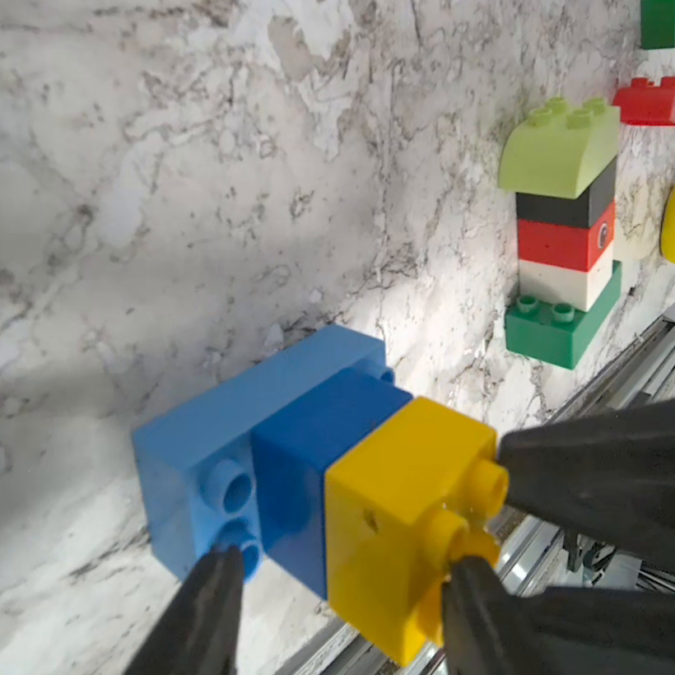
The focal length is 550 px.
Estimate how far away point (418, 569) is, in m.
0.091
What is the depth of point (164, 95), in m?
0.109
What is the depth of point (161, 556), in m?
0.123
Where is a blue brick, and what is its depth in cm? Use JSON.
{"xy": [190, 446], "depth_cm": 11.0}
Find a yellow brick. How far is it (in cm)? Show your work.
Pixel: (415, 491)
Opposite edges: (341, 617), (476, 421)
Size in pixels = √((476 − 341)² + (617 − 421)²) = 238 px
Actual size ≈ 4.4 cm
Depth = focal length × actual size / size in pixels = 550 × 4.4 / 238 = 10.2 cm
